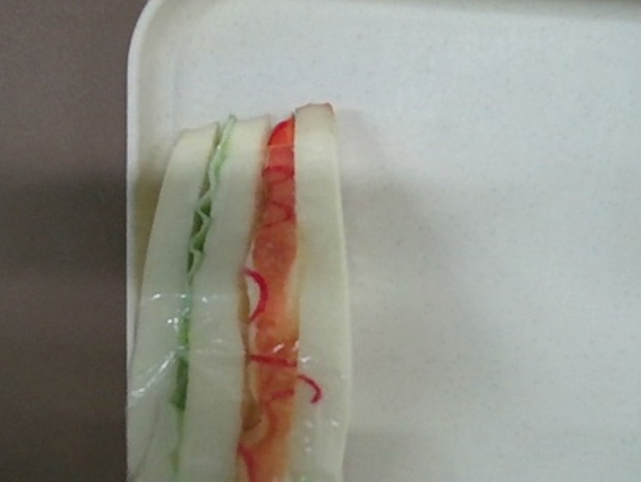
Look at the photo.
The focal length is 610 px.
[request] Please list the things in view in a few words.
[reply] Wrapped sandwich, white tray, brownish-grey surface
[request] Let me know the depth of point (106, 169). Answer in centimetres.
[reply] 19.9 centimeters.
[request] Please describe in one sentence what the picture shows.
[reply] A sandwich with green and red fillings, covered in clear wrapping, lies on the left side of a white tray that rests on a brownish-grey surface.
[request] I'd like to know which is nearer the camera: point (488, 425) or point (291, 233).
[reply] Point (291, 233).
[request] Camera distance of the sandwich located at (240, 356) in centimetres?
[reply] 12.8 centimeters.
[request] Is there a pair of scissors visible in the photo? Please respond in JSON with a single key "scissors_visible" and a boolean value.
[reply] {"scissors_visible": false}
[request] From this vantage point, how far off is point (340, 84) in centimetres?
[reply] 18.7 centimeters.
